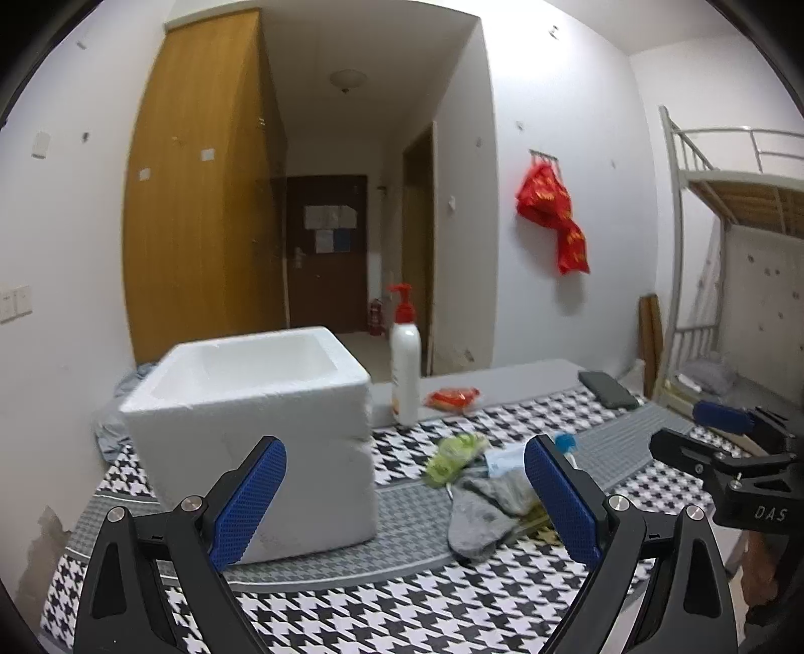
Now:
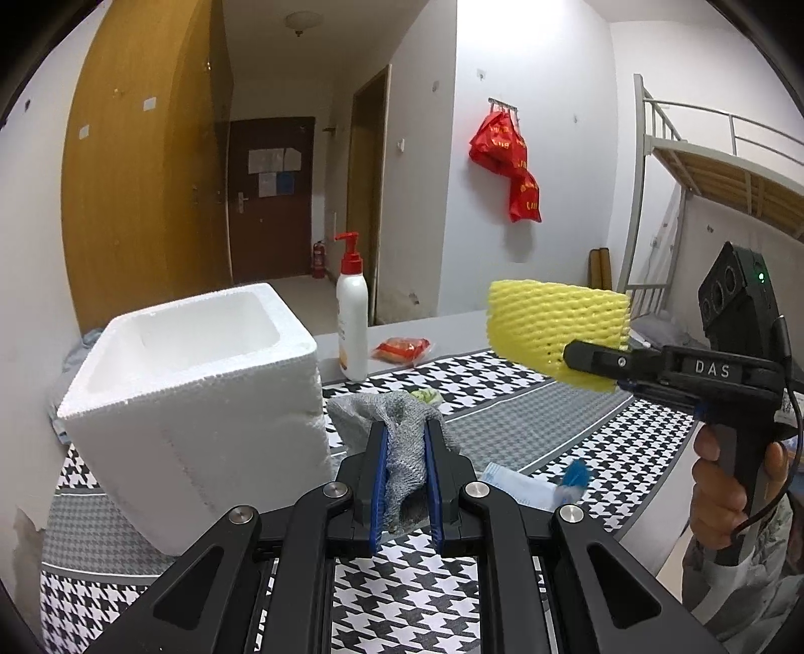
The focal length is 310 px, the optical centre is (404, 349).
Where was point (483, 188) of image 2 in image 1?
[531, 243]
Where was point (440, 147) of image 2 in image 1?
[488, 203]
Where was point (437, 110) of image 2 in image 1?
[482, 166]
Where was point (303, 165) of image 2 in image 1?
[358, 223]
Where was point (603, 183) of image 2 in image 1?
[646, 227]
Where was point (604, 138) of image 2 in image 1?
[642, 179]
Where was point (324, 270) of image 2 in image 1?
[381, 328]
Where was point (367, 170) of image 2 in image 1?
[420, 228]
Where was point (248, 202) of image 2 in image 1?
[306, 258]
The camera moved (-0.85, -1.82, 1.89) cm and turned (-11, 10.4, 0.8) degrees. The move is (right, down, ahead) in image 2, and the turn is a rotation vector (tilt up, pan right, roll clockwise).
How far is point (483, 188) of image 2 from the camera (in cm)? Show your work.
Match in image 1: (531, 243)
Lens distortion: too large to triangulate
Estimated depth ≈ 136.0 cm
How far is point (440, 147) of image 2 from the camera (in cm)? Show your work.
Match in image 1: (488, 203)
Lens distortion: too large to triangulate
Estimated depth ≈ 127.0 cm
